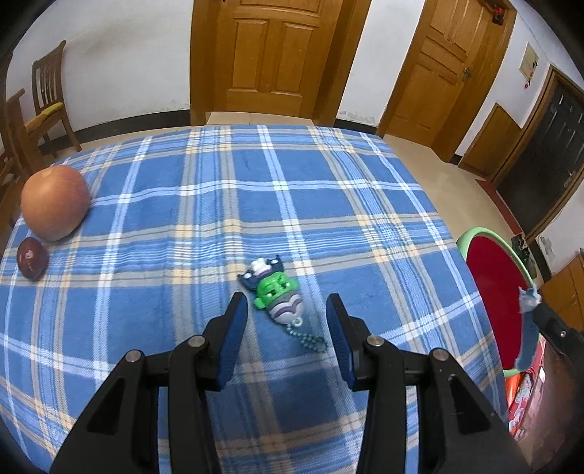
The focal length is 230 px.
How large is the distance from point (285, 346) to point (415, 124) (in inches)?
87.40

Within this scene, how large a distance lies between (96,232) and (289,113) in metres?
1.698

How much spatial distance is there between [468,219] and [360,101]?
3.773ft

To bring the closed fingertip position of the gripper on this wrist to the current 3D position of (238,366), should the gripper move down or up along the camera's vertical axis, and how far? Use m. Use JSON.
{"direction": "down", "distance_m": 0.038}

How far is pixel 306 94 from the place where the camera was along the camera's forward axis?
1.398 metres

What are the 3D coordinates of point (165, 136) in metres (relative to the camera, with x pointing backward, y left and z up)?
(-0.230, 0.157, 0.132)

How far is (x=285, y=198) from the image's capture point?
7.68 inches

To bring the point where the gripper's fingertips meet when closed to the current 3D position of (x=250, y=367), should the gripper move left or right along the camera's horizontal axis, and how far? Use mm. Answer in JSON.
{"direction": "left", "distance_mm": 22}

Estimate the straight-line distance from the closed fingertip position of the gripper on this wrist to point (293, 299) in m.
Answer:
0.004

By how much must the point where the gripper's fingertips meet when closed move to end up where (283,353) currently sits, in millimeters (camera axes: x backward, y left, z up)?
(8, 3, -32)

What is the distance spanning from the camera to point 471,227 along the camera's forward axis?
1.214m

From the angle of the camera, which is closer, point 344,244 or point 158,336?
point 158,336

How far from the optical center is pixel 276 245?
0.544ft

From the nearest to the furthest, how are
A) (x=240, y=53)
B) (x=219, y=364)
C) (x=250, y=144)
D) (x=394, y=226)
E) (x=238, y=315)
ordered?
1. (x=219, y=364)
2. (x=238, y=315)
3. (x=394, y=226)
4. (x=250, y=144)
5. (x=240, y=53)

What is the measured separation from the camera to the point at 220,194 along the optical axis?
184mm

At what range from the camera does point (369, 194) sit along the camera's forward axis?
0.218 meters

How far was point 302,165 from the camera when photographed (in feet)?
0.745

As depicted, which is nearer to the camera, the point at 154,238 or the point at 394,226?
the point at 154,238

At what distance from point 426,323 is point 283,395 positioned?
121mm

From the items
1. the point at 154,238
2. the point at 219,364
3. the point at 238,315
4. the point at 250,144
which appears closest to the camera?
the point at 219,364

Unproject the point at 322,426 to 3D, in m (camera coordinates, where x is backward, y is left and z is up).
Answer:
(-0.098, -0.019, -0.109)

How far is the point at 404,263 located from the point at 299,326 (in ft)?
0.355

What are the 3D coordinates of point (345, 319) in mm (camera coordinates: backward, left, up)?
(-94, -25, -35)

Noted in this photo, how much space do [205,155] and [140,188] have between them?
77mm

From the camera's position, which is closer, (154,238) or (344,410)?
(344,410)

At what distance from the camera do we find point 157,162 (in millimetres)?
200

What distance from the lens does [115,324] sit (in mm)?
108
